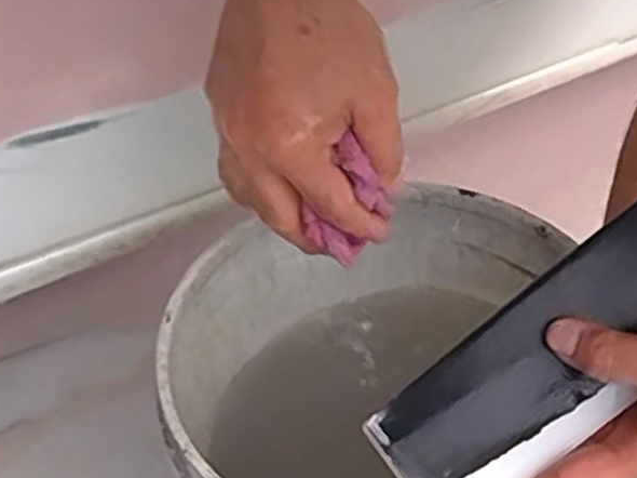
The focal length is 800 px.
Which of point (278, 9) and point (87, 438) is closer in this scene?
point (278, 9)

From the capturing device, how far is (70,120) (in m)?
0.561

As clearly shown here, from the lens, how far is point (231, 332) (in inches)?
24.12

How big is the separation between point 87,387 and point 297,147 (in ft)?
1.959

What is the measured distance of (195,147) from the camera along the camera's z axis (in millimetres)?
637

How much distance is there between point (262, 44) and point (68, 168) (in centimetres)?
24.8

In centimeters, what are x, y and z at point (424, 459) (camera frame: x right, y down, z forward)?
(5.2, 10.8, 37.9)

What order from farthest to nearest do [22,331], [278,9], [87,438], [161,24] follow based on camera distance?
[22,331], [87,438], [161,24], [278,9]

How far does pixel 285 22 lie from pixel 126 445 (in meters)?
0.576

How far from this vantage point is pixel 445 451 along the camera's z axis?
38.1 centimetres

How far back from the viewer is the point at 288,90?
1.307 ft

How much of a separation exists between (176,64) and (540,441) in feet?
1.167

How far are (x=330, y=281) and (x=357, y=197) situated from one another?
23.6 cm

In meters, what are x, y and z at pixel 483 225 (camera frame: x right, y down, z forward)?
(0.127, -0.009, 0.612)

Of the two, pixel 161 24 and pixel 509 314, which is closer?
pixel 509 314

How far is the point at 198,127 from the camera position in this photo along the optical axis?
619mm

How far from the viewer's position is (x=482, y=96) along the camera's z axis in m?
0.795

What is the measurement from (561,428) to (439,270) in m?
0.270

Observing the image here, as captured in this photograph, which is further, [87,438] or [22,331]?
[22,331]

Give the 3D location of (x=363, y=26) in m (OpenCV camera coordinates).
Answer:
(0.023, -0.098, 0.399)

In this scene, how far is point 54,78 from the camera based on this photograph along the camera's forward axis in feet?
1.789

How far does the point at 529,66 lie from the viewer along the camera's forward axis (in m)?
0.796

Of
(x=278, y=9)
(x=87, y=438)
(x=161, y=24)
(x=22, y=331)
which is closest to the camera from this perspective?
(x=278, y=9)
